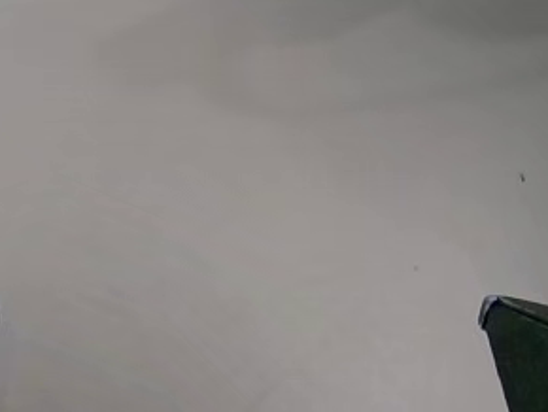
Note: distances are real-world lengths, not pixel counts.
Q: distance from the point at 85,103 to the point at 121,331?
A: 127 mm
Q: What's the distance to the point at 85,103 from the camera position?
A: 352 mm
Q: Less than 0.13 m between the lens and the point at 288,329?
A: no
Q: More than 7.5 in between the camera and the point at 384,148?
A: yes
